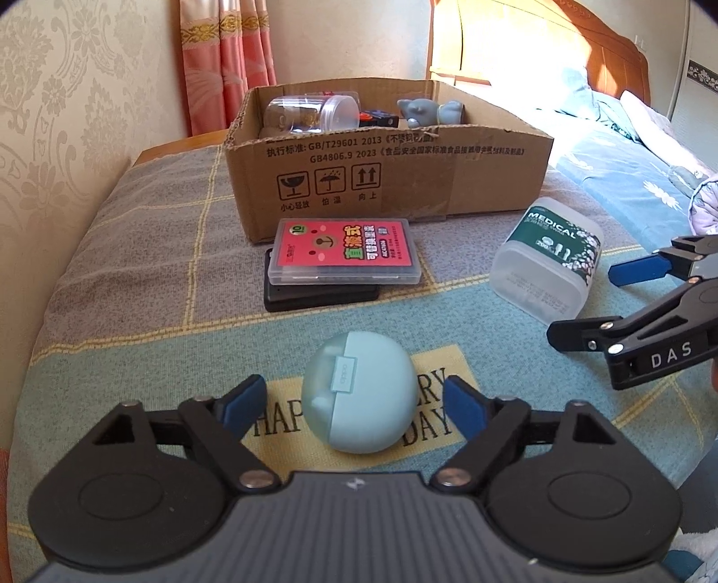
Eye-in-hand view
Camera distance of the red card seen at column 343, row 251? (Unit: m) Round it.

About 0.20m.

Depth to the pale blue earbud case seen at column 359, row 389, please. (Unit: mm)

About 136mm.

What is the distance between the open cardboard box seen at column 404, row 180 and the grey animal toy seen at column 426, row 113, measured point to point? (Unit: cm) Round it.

About 17cm.

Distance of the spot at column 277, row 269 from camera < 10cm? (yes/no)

No.

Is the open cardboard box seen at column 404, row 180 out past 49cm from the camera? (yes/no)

No.

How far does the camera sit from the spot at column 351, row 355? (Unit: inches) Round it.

About 6in.

